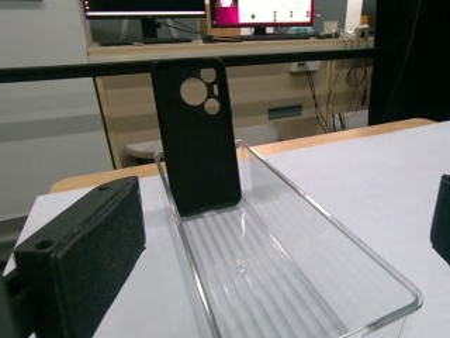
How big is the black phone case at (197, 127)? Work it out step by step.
True size ≈ 16.3 cm
Edge pixels: (186, 59), (210, 208)
Size in the image = sqrt((210 - 186)^2 + (208 - 59)^2) = 151 px
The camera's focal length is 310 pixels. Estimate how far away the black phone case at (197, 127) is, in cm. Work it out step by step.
Distance from the camera = focal length * true size / size in the image = 310 * 16.3 / 151 = 33.5 cm
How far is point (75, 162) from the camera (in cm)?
131.7
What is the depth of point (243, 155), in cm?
34.7
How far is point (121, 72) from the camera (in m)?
1.005
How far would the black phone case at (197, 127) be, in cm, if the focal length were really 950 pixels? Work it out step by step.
Distance from the camera = focal length * true size / size in the image = 950 * 16.3 / 151 = 102.5 cm
